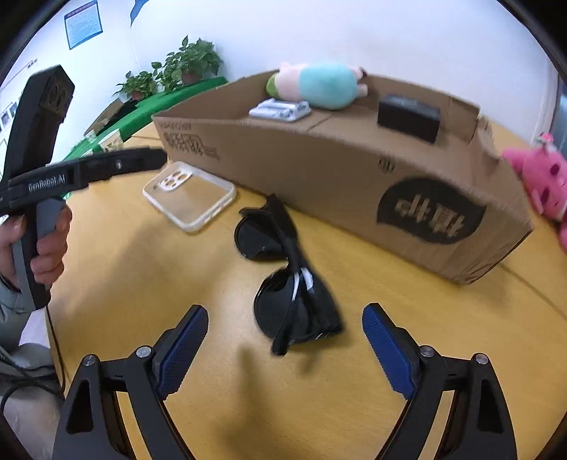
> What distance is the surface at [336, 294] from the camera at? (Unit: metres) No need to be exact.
Roughly 0.15 m.
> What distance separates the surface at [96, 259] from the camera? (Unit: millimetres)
It's roughly 207 mm from the lens.
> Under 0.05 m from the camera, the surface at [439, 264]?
no
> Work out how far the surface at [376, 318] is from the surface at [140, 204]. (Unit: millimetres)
309 mm
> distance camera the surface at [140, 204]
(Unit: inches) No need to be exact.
I'd say 10 in.
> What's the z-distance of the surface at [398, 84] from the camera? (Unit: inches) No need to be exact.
Roughly 11 in.
